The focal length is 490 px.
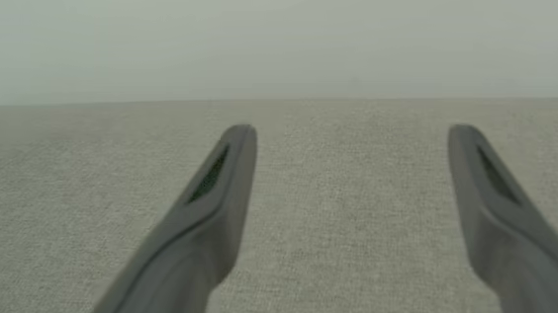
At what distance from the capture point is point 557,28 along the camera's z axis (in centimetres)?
53.8

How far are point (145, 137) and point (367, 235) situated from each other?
249mm

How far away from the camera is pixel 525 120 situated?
0.395 meters

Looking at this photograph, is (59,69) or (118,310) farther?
(59,69)

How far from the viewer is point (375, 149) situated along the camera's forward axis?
0.380m

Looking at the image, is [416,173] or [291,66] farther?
[291,66]

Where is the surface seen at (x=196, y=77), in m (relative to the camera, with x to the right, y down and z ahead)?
(-0.118, -0.116, 0.720)

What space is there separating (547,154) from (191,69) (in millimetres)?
510

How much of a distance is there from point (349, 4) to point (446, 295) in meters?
0.439

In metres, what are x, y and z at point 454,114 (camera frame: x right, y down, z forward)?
(0.158, -0.038, 0.422)

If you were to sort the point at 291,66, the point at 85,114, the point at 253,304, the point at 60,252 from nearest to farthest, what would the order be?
the point at 253,304, the point at 60,252, the point at 85,114, the point at 291,66

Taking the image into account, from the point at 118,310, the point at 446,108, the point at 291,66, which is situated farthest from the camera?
the point at 291,66

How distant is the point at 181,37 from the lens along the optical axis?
2.273 ft

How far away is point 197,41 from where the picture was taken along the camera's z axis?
689mm

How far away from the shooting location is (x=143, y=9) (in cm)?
68.7

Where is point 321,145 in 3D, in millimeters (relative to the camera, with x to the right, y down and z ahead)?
(35, -9, 399)

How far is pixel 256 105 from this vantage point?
50.2 cm

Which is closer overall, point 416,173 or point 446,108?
point 416,173

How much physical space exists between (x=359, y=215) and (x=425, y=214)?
42mm

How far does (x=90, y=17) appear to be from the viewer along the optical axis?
2.364 ft

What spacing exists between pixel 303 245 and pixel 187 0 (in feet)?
1.541

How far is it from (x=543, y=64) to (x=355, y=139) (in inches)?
12.98

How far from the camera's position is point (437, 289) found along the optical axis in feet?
0.822
